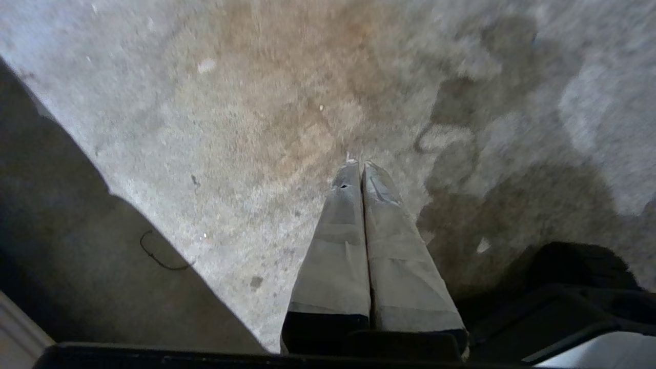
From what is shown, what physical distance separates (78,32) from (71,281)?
401 millimetres

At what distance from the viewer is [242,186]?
0.509m

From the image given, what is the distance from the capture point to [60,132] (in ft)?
1.659

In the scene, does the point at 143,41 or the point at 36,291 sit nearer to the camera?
the point at 143,41

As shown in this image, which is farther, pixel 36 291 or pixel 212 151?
pixel 36 291

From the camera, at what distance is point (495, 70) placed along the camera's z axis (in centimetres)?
45.6

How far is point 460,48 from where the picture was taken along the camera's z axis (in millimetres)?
452

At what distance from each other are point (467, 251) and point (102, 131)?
1.944ft

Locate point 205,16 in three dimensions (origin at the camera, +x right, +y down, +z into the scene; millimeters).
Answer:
(-172, -243, 458)

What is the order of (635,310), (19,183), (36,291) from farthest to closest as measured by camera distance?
(36,291) > (19,183) > (635,310)

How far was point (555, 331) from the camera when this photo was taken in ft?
0.942

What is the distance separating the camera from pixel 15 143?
1.683 ft

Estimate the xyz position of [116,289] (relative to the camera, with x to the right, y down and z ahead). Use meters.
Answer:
(-0.361, 0.170, 0.559)

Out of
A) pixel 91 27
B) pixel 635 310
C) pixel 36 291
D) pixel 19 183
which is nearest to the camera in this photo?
pixel 635 310

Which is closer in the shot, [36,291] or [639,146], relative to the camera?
[639,146]

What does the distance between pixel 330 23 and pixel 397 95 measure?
136mm

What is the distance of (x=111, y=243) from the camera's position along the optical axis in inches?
21.32

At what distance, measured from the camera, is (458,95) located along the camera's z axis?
465 mm

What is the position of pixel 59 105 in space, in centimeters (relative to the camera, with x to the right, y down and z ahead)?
(-40.8, -12.8, 49.6)

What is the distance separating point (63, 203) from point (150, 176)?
15.8 cm

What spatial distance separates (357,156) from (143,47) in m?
0.346

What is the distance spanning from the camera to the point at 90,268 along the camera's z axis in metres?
0.554

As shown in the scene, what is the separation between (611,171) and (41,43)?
0.852 meters
